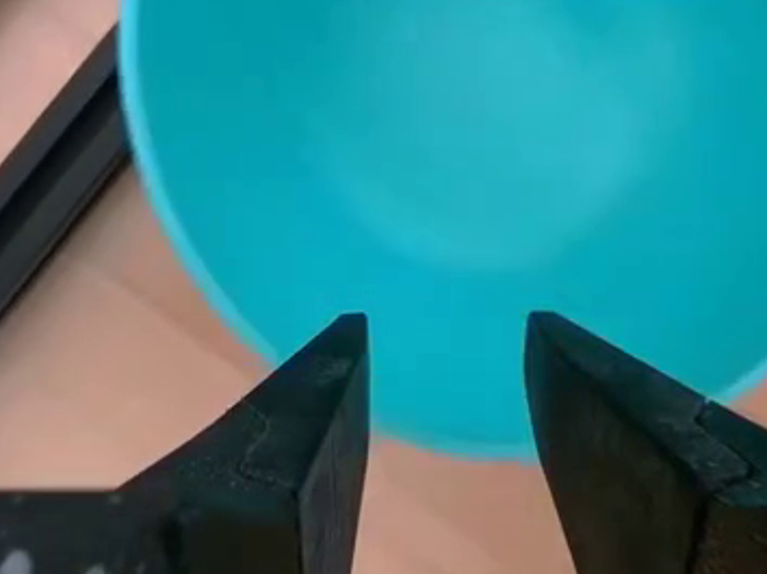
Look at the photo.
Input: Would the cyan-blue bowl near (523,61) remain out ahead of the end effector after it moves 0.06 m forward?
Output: yes
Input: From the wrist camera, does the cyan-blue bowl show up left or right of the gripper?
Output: Right, as far as I can tell.
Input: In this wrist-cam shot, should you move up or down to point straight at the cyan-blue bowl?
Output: Shift up.
